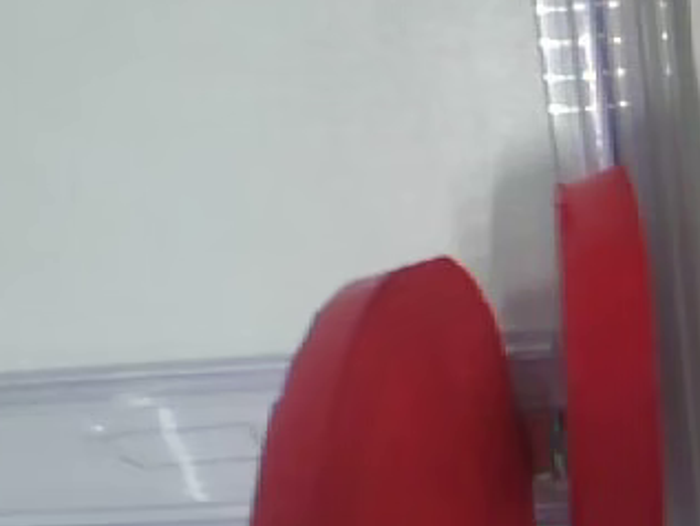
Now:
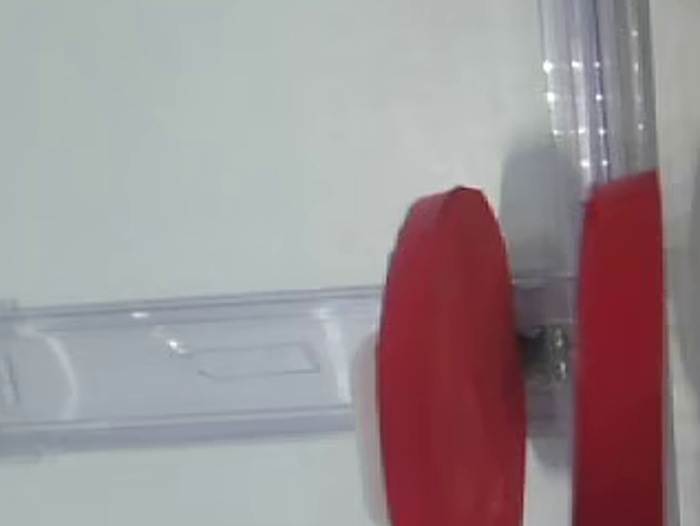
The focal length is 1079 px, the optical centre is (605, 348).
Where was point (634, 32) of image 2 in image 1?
[666, 7]
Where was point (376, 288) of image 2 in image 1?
hidden
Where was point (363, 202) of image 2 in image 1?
[308, 246]
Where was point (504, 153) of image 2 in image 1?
[491, 180]
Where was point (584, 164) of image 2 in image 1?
hidden
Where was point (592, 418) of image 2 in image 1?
moved
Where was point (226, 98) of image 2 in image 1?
[118, 112]
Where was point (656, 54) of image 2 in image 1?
[698, 37]
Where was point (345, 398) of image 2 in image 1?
hidden
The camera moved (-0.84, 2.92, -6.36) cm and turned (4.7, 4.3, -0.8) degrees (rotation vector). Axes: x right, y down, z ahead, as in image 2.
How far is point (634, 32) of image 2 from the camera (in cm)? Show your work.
Match in image 1: (666, 7)
Lens distortion: small
Corrected for the turn = (666, 7) rotated by (-4.7, -4.3, 0.8) degrees = (588, 103)
Disparity in y = 103 - 32 = 71 px
Pixels from centre = 103 - 348 = -245 px
Depth = (focal length * move down - pixels from centre * move ahead) / disparity = (1079 * 2.92 - (-245) * (-6.36)) / 71 = (3150.68 - 1558.2) / 71 = 1592.48 / 71 = 22.4 cm
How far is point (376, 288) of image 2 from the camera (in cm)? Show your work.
Match in image 1: hidden, so can't triangulate
Depth: about 24.3 cm
